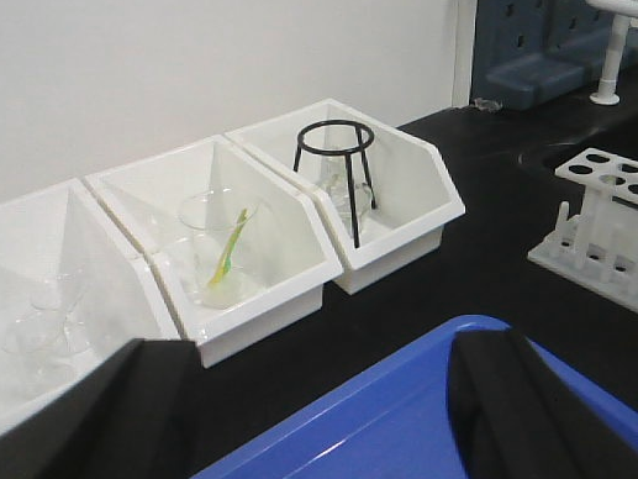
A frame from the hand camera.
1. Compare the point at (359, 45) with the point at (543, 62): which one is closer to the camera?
The point at (359, 45).
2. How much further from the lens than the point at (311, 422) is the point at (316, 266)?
Approx. 96 mm.
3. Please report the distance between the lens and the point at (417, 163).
Approx. 658 mm.
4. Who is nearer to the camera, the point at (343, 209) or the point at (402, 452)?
The point at (402, 452).
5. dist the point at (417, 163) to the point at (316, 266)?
Approx. 183 mm.
